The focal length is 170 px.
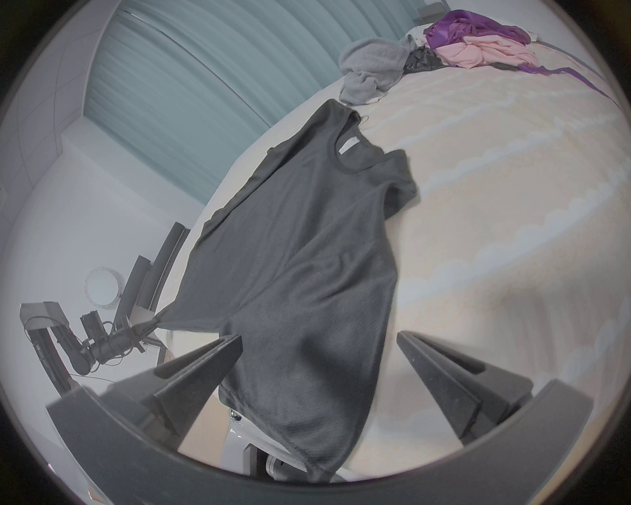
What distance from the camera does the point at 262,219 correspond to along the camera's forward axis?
0.845 ft

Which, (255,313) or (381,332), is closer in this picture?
(381,332)

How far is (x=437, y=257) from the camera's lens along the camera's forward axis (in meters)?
0.092

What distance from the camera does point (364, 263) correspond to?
115mm

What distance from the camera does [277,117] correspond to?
126.8 cm

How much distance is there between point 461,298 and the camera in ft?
0.241

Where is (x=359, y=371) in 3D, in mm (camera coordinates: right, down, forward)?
(26, 70, 86)

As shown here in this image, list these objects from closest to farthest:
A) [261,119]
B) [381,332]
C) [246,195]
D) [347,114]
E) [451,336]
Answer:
[451,336] → [381,332] → [347,114] → [246,195] → [261,119]

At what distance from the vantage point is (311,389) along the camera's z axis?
0.302ft

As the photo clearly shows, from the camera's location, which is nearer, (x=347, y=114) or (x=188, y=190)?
(x=347, y=114)

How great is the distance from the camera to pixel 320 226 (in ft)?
0.543

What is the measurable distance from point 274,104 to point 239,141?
54.5cm

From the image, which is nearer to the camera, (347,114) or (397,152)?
(397,152)

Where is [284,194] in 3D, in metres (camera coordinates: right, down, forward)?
(-0.048, -0.089, 0.254)

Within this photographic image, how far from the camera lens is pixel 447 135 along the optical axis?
0.405 ft

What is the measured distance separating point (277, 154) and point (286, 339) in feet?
1.173

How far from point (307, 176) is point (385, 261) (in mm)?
185

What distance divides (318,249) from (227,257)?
0.213 metres

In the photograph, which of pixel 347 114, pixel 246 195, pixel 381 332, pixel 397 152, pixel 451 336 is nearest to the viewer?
pixel 451 336

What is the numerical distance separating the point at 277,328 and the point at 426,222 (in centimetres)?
13.7

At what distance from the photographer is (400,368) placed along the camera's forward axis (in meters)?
0.077

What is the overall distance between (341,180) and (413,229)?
0.326 ft

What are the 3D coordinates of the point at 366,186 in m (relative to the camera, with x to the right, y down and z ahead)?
(0.050, -0.064, 0.155)
